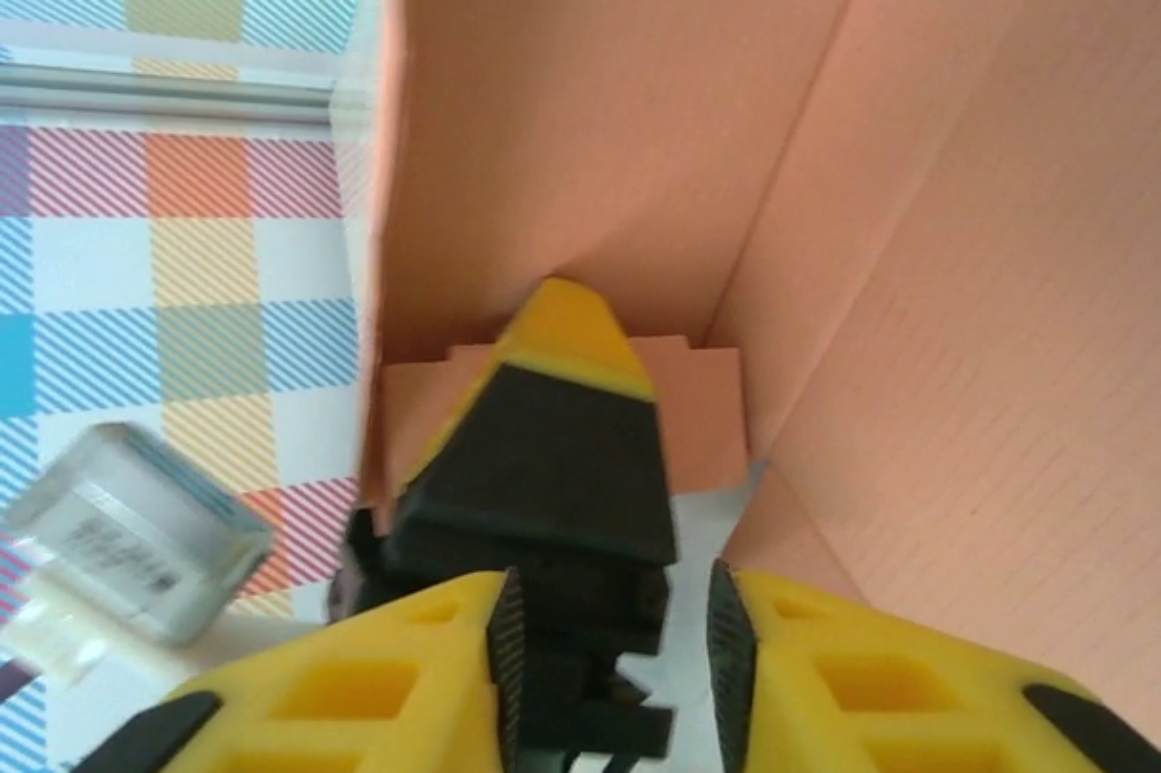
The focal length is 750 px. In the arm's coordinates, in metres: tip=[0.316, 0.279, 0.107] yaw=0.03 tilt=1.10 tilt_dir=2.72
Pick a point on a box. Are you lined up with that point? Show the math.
Box: at (1007, 390)
Going straight down, the gripper lands at: (1055, 494)
Error right in the picture ≈ -0.010 m
Error up in the picture ≈ 0.018 m
Picture right, in the arm's axes = (cos(yaw), sin(yaw)) = (cos(0.03), sin(0.03)) = (1.000, 0.030)
Picture up, in the arm's axes = (-sin(yaw), cos(yaw)) = (-0.030, 1.000)
Move = error right × picture right + error up × picture up = -0.010 × (1.000, 0.030) + 0.018 × (-0.030, 1.000) = (-0.011, 0.018) m
Goal = tip + move = (0.316, 0.279) + (-0.011, 0.018) = (0.305, 0.297) m
Distance to move = √((-0.011)² + 0.018²) = 0.021 m
Lined up (within 0.02 m)? 0.021 ≥ 0.02, so no
